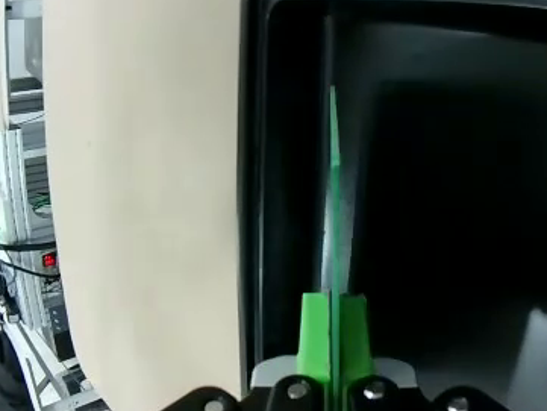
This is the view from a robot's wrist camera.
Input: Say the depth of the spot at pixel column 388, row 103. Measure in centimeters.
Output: Roughly 17.0 cm.
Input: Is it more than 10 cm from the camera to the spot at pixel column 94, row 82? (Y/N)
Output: Y
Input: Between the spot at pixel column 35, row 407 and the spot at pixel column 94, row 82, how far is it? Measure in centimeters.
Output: 149.8 cm or so.
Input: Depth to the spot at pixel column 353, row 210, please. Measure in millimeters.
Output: It's about 192 mm away.
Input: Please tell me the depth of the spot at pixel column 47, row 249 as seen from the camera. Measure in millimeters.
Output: It's 1440 mm away.
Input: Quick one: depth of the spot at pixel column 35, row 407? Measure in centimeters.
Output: Its depth is about 151.3 cm.
